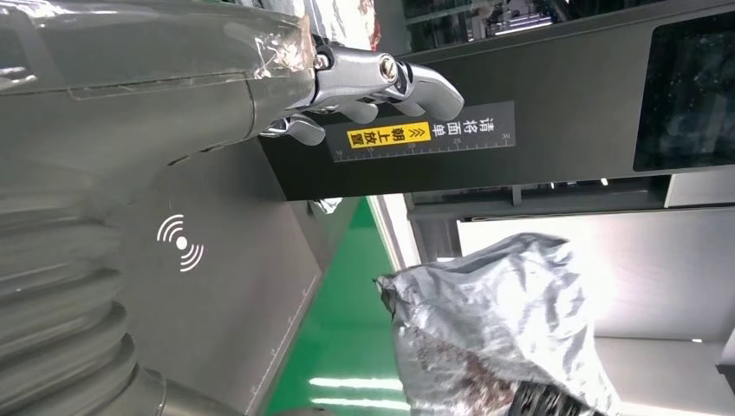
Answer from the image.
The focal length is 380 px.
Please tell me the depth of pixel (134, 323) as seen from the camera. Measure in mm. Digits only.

268

